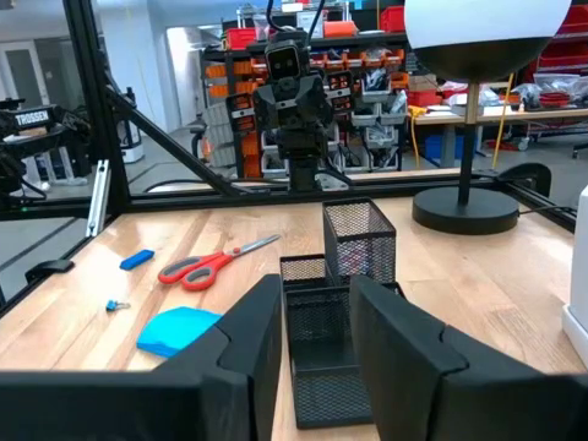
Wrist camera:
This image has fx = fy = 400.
quick q: point <402, 327> farther from cam than point <393, 86>? no
how far between point <402, 327> and point <208, 20>
Give it in mm. Best guess: 5268 mm.
From where the camera sits, does point <208, 20> lie nearer than point <359, 402>? no
Check which of point <194, 304> and point <415, 226> is farther from the camera. Point <415, 226> is more distant.
